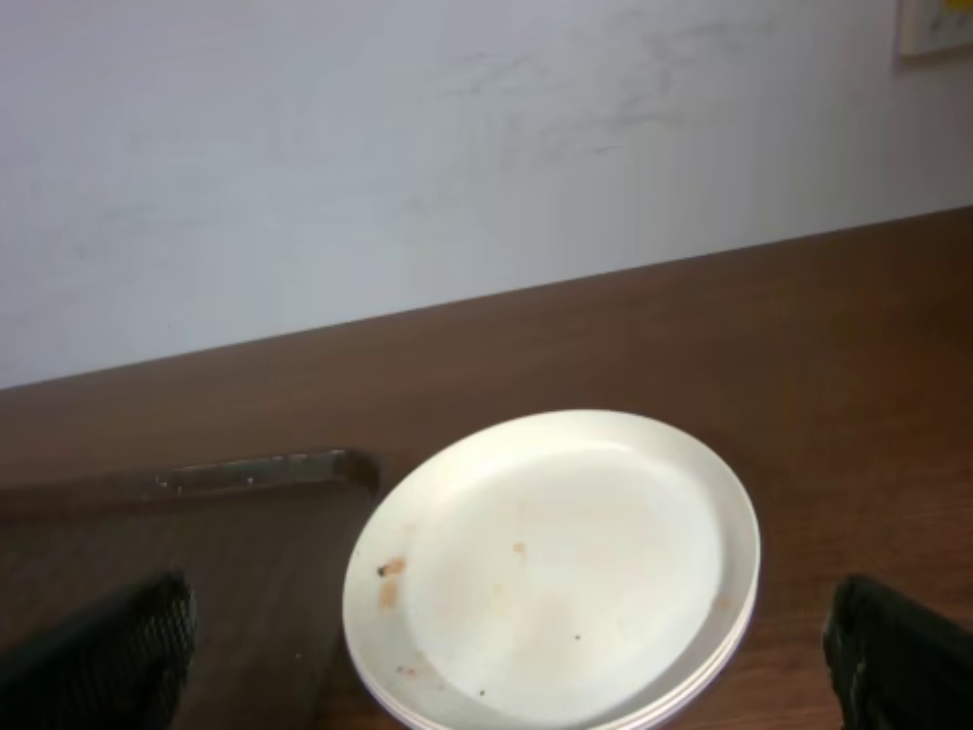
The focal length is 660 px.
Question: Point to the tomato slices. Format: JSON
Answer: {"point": null}

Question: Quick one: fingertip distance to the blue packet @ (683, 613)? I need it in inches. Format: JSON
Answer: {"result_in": null}

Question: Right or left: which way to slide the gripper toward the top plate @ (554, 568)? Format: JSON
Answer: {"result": "right"}

